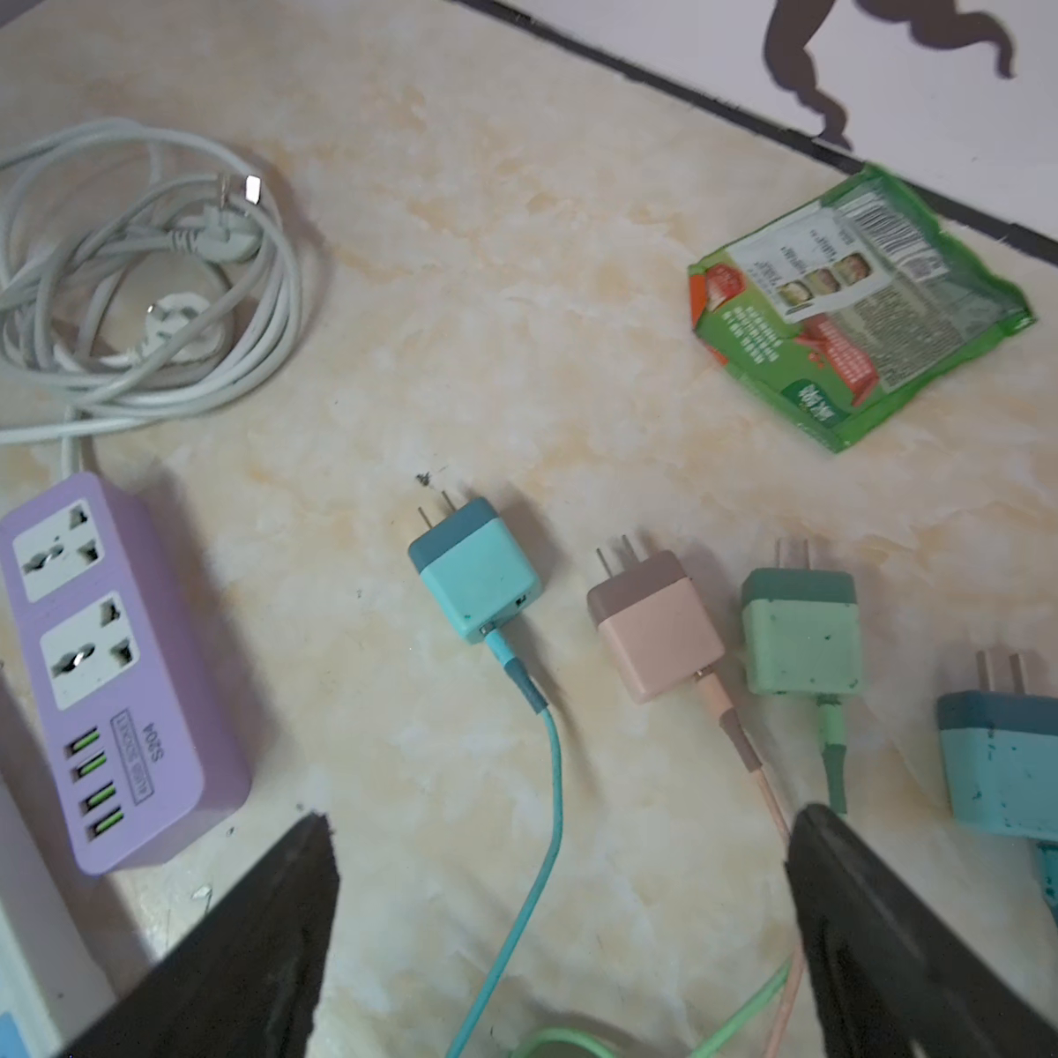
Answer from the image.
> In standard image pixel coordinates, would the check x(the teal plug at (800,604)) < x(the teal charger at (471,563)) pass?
no
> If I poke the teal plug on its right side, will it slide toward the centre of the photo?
yes
